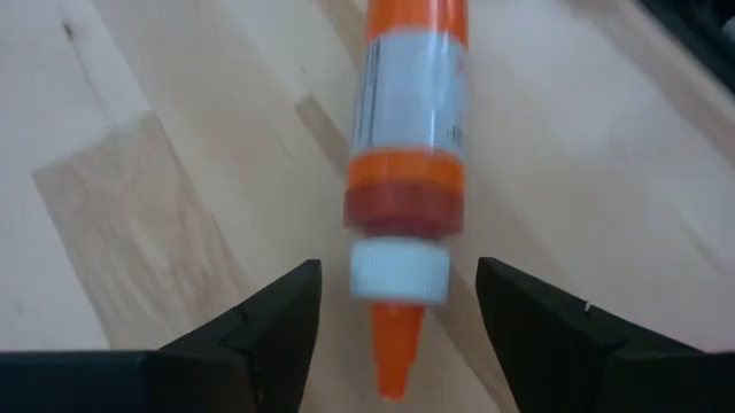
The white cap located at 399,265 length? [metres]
0.025 m
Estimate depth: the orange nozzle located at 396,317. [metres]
0.094 m
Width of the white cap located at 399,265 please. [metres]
0.016 m
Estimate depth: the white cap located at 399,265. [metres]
0.094 m
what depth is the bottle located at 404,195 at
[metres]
0.096 m
